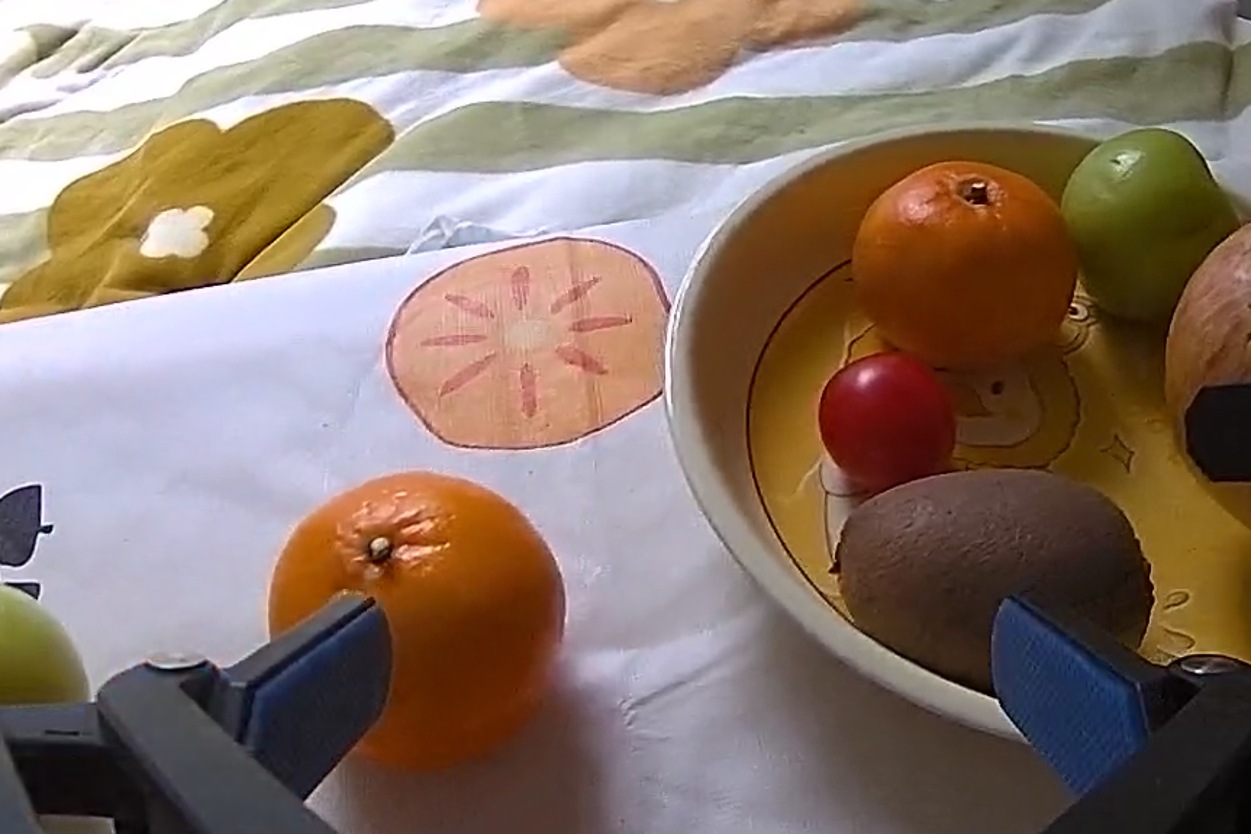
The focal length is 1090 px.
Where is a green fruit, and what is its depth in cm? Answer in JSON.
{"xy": [1147, 206], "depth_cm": 26.7}
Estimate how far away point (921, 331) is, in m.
0.27
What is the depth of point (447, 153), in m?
0.66
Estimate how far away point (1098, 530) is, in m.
0.20
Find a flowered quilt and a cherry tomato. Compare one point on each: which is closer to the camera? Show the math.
Flowered quilt: pixel (399, 36), depth ≈ 77.1 cm
Cherry tomato: pixel (890, 430), depth ≈ 24.4 cm
Comparison: 24.4 < 77.1
Closer: cherry tomato
